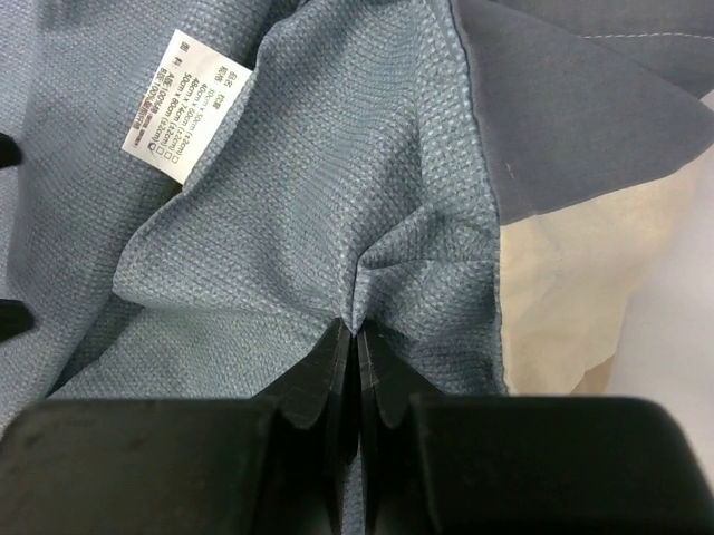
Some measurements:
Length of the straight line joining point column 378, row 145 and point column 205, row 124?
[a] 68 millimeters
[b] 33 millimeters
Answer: [a] 68 millimeters
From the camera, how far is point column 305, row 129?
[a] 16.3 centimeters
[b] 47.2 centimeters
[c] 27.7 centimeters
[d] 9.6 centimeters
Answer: [a] 16.3 centimeters
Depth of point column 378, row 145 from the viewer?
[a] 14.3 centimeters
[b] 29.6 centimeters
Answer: [a] 14.3 centimeters
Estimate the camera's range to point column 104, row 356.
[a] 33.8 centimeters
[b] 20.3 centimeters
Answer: [b] 20.3 centimeters
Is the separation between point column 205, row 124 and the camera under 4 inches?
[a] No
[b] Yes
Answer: [a] No
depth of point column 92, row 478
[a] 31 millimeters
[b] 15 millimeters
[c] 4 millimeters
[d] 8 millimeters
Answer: [a] 31 millimeters
